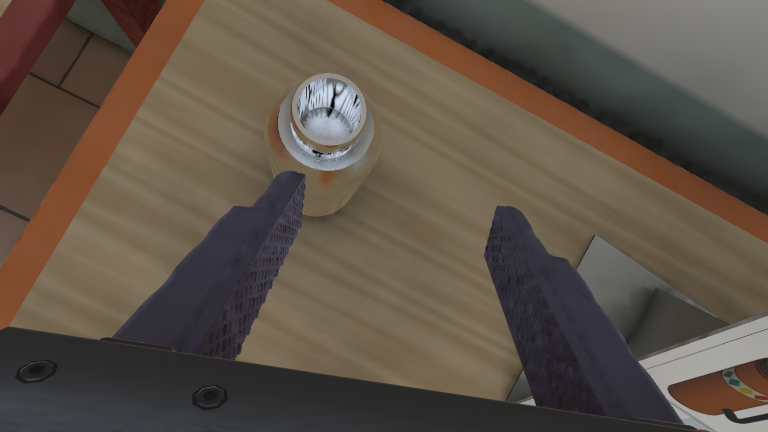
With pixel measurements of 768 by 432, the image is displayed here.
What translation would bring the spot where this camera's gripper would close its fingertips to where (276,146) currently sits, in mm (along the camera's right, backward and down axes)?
(-66, -72, -39)

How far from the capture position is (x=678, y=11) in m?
0.368

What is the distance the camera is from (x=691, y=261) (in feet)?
1.688

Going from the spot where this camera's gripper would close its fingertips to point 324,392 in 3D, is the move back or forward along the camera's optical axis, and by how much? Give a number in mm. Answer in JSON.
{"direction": "back", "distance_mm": 135}

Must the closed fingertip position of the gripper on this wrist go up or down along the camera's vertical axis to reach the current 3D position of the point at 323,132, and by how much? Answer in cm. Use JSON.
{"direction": "up", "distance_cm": 5.0}

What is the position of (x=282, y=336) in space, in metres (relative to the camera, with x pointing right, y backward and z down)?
(-0.090, -0.437, 0.106)

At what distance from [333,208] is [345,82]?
0.506 feet

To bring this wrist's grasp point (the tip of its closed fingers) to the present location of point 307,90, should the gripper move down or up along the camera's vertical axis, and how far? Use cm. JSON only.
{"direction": "up", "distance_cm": 6.6}

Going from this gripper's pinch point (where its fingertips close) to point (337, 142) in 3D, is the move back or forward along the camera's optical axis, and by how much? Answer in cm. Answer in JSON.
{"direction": "forward", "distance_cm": 4.4}

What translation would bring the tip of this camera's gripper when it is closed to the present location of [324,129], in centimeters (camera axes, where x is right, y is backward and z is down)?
(-4.2, -9.2, -5.2)

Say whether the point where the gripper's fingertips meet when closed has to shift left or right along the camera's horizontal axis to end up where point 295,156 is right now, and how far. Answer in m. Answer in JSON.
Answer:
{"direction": "left", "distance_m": 0.055}

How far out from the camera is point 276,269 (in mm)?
168

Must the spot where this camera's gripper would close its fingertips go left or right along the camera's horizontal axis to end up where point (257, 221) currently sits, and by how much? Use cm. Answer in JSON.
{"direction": "left", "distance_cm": 4.4}

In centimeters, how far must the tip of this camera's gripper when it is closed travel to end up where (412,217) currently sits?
26.1

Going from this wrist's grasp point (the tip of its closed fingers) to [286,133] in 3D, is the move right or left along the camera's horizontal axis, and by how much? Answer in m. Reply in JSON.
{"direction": "left", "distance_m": 0.060}

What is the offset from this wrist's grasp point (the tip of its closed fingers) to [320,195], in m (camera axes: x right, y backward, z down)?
(-0.045, -0.101, -0.013)

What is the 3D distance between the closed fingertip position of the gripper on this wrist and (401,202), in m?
0.260

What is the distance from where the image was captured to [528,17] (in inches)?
17.62

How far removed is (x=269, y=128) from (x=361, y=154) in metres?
0.055
